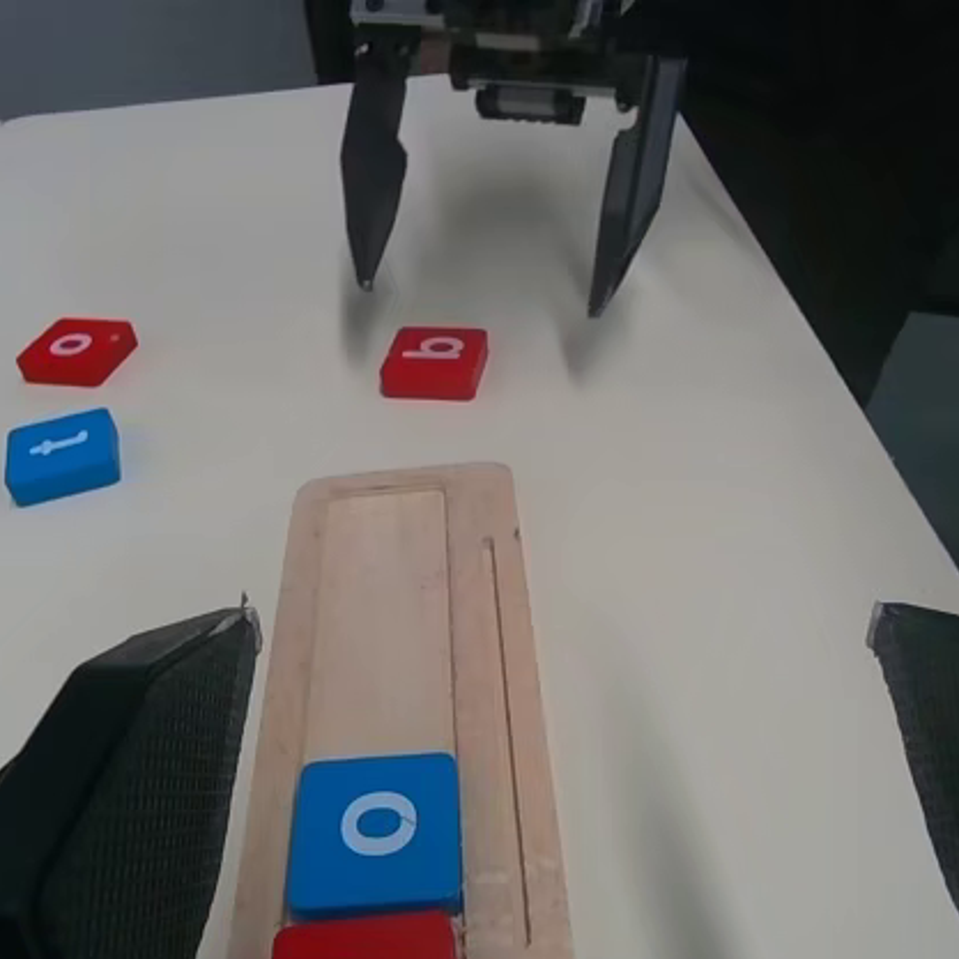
> In the frame, which way do you look from the blue block at [373, 829] to find the pale wooden tray at [405, 642]: down or up?
up
> Is the width of the blue block at [373, 829] under 0.05 m? Yes or no?
yes
